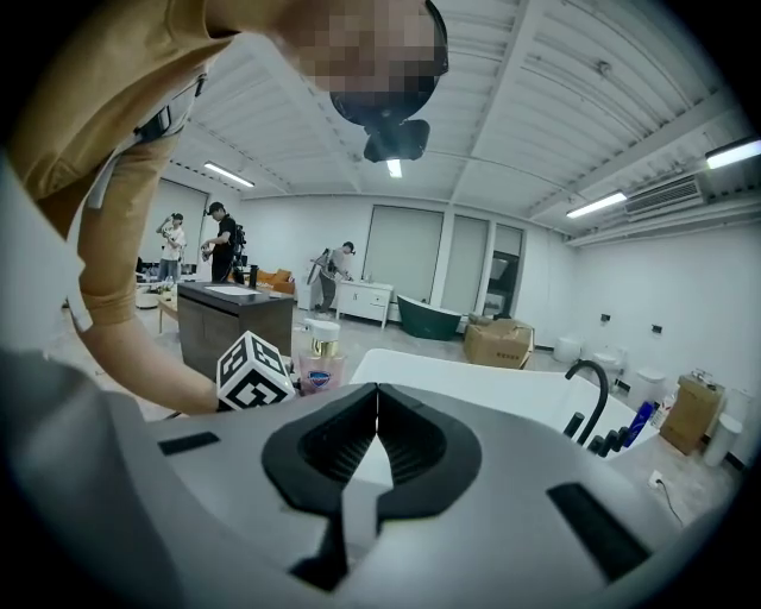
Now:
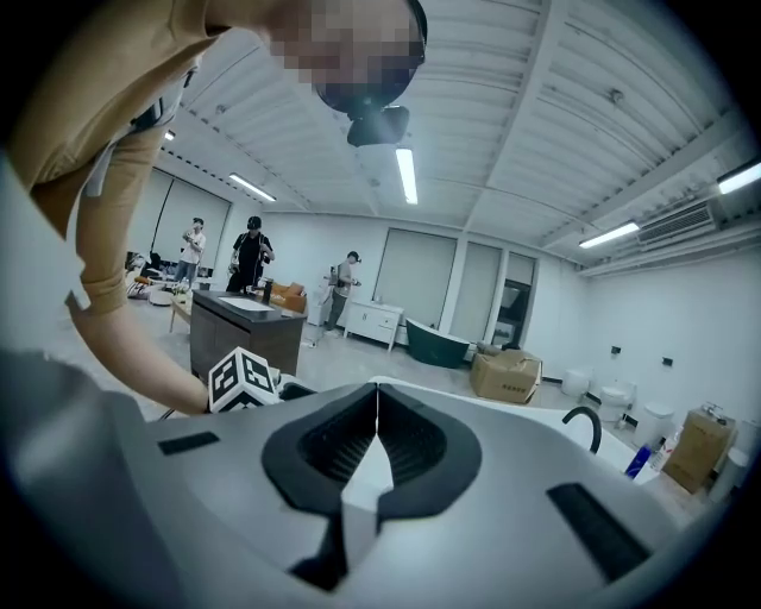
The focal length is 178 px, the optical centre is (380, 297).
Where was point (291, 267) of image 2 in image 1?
[276, 253]
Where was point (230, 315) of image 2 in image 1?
[217, 302]
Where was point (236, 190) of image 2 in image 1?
[212, 180]
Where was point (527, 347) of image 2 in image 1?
[518, 316]
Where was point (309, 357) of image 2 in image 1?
[303, 340]
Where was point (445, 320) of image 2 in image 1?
[435, 294]
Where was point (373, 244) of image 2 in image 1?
[359, 222]
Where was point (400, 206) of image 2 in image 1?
[384, 181]
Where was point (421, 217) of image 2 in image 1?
[406, 191]
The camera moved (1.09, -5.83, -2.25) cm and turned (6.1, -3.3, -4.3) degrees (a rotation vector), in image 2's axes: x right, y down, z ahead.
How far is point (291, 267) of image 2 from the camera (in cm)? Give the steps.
Same point in image 1: (276, 253)
Lens distortion: too large to triangulate
Depth by eye ≈ 444.9 cm
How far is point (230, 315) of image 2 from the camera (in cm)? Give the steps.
Same point in image 1: (217, 302)
Lens distortion: too large to triangulate
Depth by eye ≈ 85.7 cm
